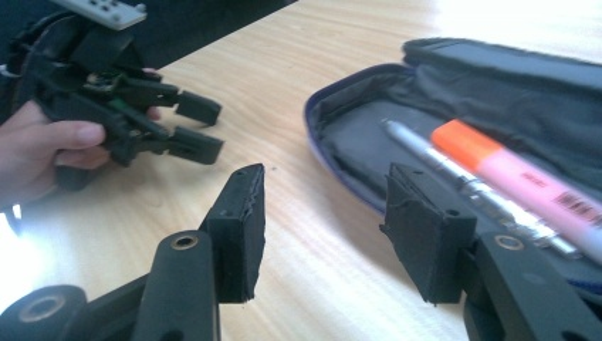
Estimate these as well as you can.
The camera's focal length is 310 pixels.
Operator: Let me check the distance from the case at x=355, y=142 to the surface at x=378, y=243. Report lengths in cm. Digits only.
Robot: 8.2
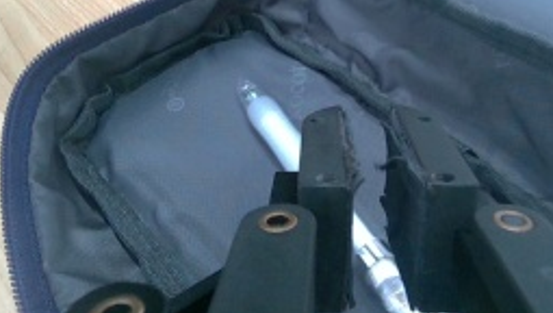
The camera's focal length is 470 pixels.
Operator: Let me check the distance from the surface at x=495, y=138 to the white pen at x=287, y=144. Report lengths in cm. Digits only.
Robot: 7.0
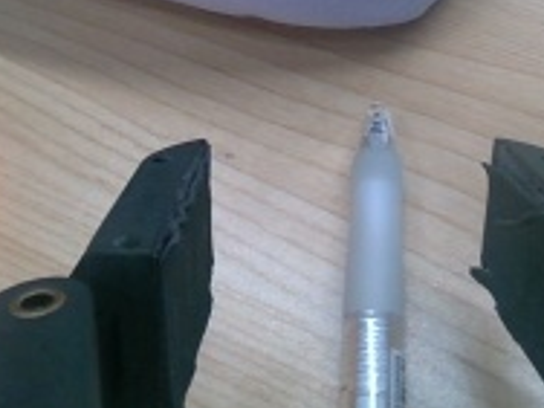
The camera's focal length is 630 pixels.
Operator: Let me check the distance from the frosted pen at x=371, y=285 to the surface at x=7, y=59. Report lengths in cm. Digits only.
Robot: 14.0
